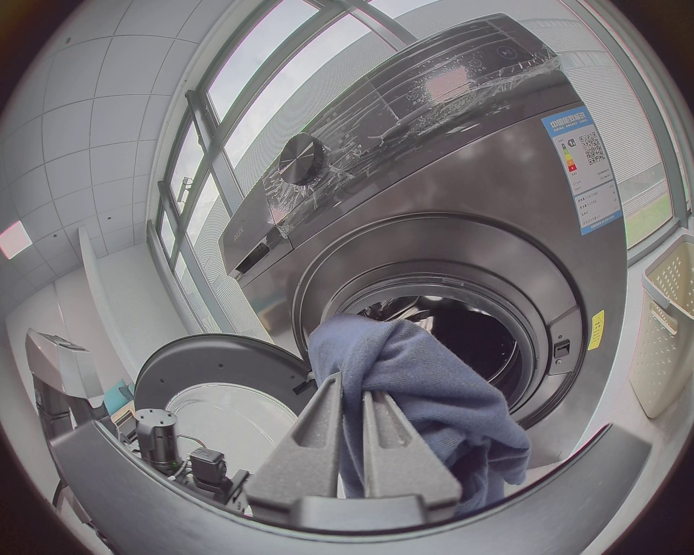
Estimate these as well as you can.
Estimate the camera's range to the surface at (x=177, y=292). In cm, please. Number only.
291.9
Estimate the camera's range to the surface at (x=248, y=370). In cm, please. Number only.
28.0
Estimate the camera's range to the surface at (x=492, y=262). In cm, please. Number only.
15.6
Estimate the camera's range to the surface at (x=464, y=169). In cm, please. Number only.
13.2
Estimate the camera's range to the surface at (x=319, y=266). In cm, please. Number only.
25.0
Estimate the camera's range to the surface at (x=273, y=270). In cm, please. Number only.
29.1
